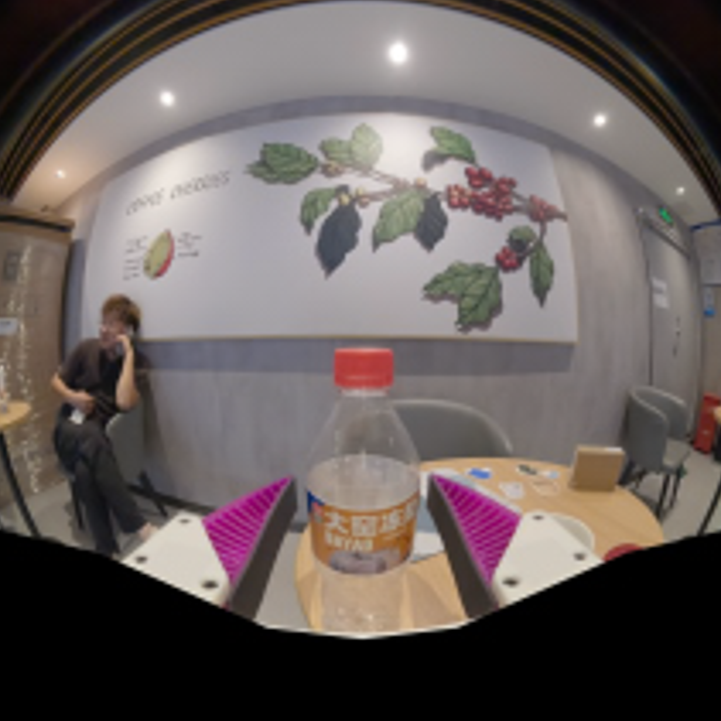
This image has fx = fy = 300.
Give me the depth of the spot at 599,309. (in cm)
Around 129.5 cm.

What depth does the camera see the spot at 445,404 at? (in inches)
Around 45.5 in.

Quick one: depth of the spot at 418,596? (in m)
Around 0.224 m.

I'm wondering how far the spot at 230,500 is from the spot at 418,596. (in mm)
Around 1538 mm.

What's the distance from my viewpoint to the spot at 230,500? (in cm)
Around 142.7 cm.

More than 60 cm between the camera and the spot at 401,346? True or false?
True.

